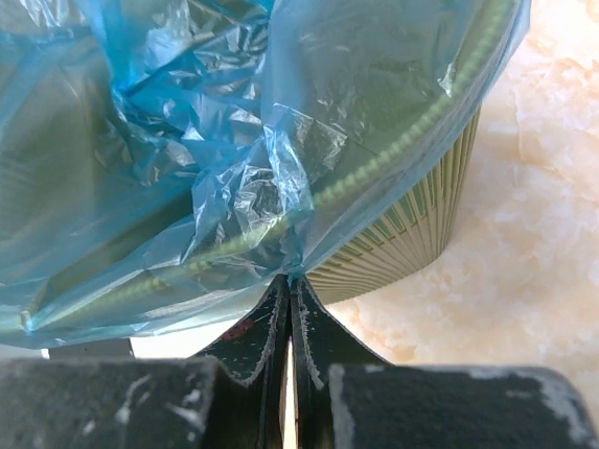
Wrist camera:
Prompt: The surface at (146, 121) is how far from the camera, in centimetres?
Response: 23.9 cm.

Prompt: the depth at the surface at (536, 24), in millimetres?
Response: 385 mm.

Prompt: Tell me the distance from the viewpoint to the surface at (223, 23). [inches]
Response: 8.6 in.

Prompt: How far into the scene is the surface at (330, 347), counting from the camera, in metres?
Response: 0.083 m.

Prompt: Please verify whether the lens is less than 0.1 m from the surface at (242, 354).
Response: Yes.

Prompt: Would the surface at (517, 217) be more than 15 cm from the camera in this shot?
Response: Yes.

